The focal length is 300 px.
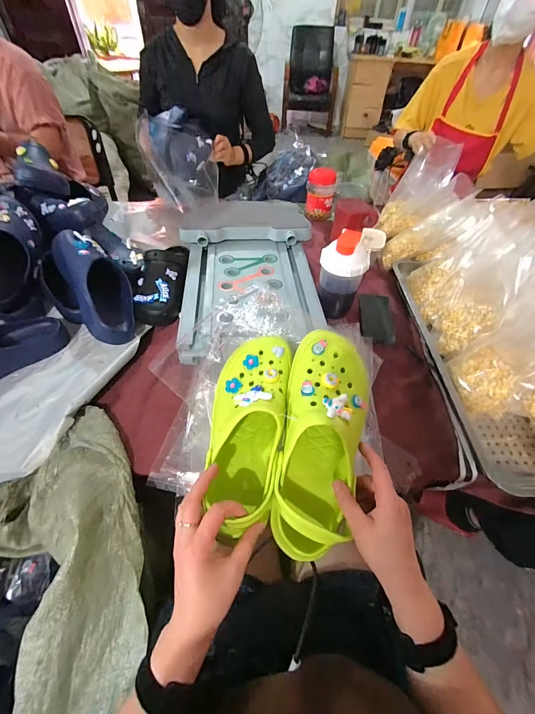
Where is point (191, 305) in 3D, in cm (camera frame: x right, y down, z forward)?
(-16.3, -11.1, 64.8)

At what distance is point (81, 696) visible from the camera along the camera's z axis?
0.396 meters

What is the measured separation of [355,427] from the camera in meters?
0.401

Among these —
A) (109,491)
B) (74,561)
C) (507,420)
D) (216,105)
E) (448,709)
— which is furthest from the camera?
(216,105)

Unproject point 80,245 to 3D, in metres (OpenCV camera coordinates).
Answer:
(-0.408, -0.243, 0.656)

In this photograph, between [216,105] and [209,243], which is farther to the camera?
[216,105]

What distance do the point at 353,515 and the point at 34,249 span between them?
0.836 metres

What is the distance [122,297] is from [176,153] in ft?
1.932

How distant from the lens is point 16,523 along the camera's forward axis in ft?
1.658

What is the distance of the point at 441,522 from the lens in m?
1.122

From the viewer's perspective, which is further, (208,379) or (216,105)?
(216,105)

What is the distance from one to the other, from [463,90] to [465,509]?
1.511 m

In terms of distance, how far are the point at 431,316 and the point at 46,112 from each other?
1508mm

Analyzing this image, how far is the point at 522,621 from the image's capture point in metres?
0.953

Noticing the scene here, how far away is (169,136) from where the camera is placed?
0.926 m

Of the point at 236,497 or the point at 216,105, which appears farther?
the point at 216,105

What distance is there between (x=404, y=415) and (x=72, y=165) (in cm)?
163.8

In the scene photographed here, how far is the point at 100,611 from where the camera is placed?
1.395 feet

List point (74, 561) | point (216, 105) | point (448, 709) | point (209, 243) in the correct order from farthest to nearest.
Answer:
point (216, 105)
point (209, 243)
point (74, 561)
point (448, 709)

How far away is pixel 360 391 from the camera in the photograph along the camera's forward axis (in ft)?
1.413

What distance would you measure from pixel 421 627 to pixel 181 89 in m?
1.564

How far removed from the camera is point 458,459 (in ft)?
1.645

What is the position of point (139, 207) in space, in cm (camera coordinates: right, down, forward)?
(-49.5, -57.8, 116.5)
